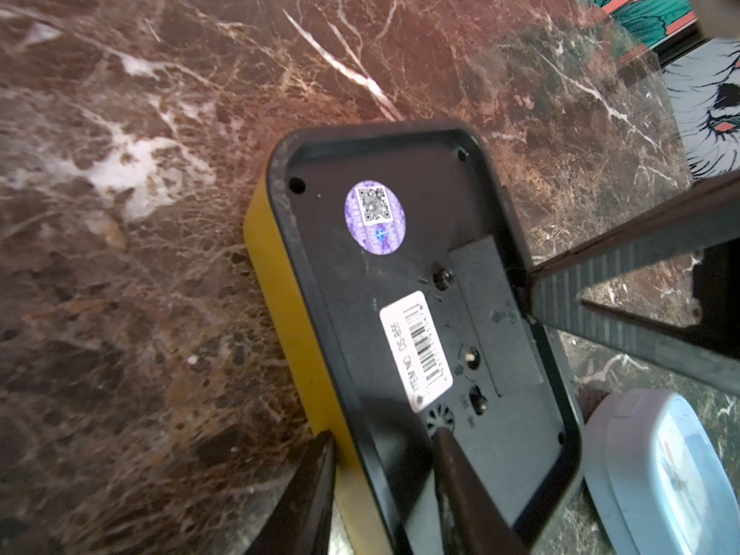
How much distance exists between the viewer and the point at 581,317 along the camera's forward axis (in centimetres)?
10.1

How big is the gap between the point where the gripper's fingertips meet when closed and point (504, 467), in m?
0.050

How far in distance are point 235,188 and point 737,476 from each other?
57.1 centimetres

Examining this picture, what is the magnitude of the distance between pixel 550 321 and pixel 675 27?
0.737 metres

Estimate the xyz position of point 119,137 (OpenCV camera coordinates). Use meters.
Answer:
(-0.079, -0.042, 0.101)

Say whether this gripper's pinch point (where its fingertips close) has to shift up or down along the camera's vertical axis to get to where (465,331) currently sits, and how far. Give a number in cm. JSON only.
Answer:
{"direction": "up", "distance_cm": 2.9}

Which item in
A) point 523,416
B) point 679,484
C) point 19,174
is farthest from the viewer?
point 679,484

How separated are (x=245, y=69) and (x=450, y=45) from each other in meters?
0.144

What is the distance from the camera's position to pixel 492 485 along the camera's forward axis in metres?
0.108

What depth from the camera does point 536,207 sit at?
0.221 m

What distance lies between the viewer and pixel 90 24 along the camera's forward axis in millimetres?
102

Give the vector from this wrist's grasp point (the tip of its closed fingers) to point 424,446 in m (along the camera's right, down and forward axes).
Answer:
(0.013, 0.001, 0.001)

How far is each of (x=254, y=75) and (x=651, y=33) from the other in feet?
2.357

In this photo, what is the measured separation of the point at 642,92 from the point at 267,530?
24.01 inches

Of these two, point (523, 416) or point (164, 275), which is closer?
point (164, 275)

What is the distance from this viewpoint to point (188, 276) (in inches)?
4.10

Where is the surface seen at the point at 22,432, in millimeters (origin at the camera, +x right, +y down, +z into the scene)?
(-86, 36, 81)

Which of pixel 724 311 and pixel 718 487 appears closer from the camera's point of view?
pixel 724 311

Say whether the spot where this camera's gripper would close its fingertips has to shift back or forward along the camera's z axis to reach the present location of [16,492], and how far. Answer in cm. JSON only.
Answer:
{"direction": "back", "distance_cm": 1.7}

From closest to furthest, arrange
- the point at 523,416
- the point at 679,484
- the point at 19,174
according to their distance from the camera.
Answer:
1. the point at 19,174
2. the point at 523,416
3. the point at 679,484

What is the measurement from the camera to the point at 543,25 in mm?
282

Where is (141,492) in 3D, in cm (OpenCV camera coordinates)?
(-6.3, 5.6, 9.0)

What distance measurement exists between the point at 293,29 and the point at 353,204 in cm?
9.6

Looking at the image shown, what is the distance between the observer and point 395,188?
112 mm

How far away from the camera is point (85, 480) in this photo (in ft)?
0.280

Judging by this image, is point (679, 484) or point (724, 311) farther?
point (679, 484)

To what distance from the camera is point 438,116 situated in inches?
7.17
